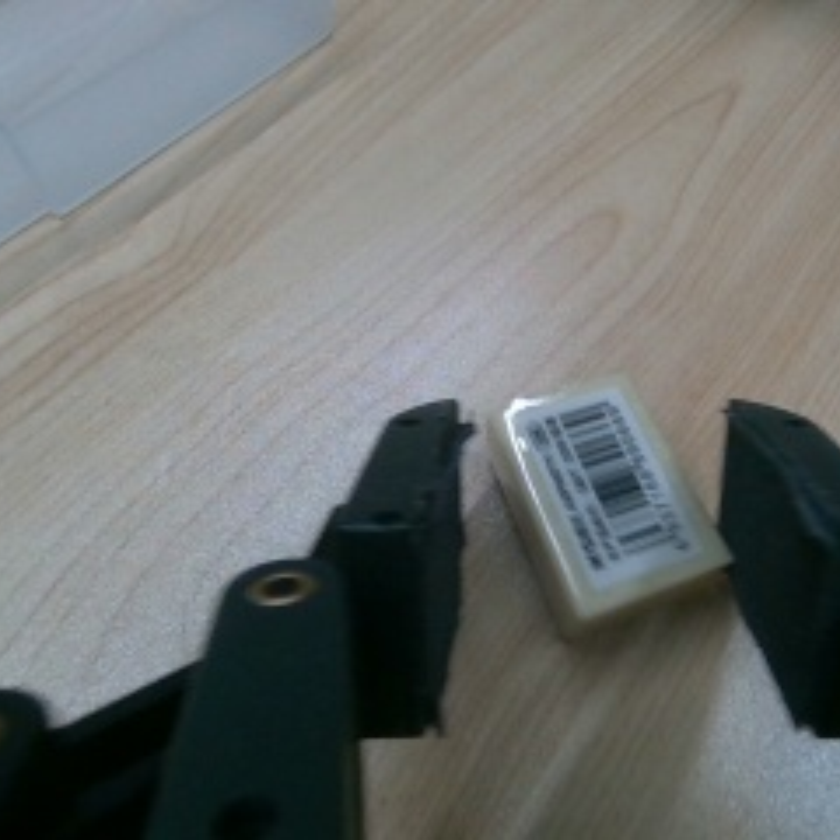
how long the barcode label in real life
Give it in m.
approximately 0.027 metres
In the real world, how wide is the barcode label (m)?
approximately 0.015 metres
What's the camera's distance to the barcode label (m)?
approximately 0.107 metres
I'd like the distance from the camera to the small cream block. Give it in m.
approximately 0.103 metres
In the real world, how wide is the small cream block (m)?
approximately 0.024 metres
